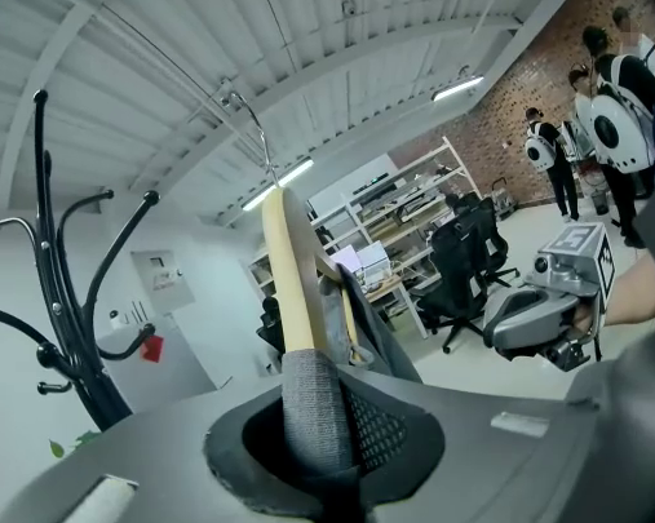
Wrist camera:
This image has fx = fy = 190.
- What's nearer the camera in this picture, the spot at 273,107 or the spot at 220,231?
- The spot at 273,107.
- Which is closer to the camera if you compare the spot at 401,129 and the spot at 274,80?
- The spot at 274,80.
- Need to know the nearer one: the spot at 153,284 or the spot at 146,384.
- The spot at 146,384.
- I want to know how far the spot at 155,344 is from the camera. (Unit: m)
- Approximately 0.76 meters.
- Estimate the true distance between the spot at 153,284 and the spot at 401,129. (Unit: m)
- Approximately 4.33 meters.
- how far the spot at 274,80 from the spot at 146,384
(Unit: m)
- Approximately 2.33 meters.
